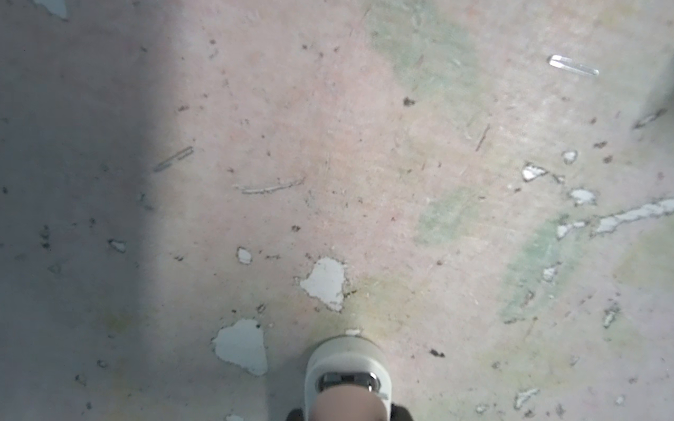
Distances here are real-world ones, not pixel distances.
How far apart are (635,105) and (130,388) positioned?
0.517 feet

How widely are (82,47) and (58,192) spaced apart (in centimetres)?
3.4

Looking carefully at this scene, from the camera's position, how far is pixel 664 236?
9.6 cm

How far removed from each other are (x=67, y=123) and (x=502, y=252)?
0.369ft

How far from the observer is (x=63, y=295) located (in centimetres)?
10.0

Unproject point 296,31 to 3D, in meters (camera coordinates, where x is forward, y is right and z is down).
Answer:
(0.078, -0.009, -0.036)

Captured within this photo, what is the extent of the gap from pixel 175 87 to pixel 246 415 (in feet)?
0.31

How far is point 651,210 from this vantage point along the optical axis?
0.305 ft

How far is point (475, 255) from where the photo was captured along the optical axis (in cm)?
9.7

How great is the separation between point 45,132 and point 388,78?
3.15 inches

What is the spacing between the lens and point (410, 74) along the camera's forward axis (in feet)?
0.27

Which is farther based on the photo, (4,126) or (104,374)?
(104,374)

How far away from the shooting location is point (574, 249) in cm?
9.7

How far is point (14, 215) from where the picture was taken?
92 mm

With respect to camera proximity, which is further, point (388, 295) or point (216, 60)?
point (388, 295)

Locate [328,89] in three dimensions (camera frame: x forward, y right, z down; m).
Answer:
(0.082, -0.002, -0.025)

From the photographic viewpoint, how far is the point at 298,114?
3.29 inches

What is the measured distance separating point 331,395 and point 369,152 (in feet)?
0.19

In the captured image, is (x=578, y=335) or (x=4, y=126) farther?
(x=578, y=335)

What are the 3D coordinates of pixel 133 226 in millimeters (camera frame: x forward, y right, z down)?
(93, -52, 4)

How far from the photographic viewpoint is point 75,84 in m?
0.08
